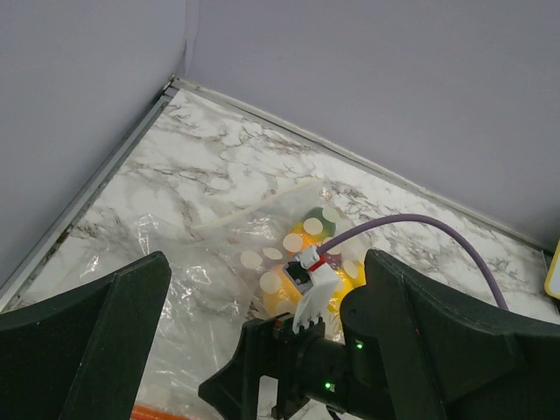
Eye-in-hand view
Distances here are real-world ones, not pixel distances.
The spot at (494, 255) and the spot at (337, 264): distance? Approx. 40.4 centimetres
So how far away from us is the spot at (494, 255) in this picture? Approx. 74.3 centimetres
Say which is more distant from the camera: the spot at (381, 117) or the spot at (337, 264). The spot at (381, 117)
Which is at less depth: the spot at (536, 116) or the spot at (470, 321)? The spot at (470, 321)
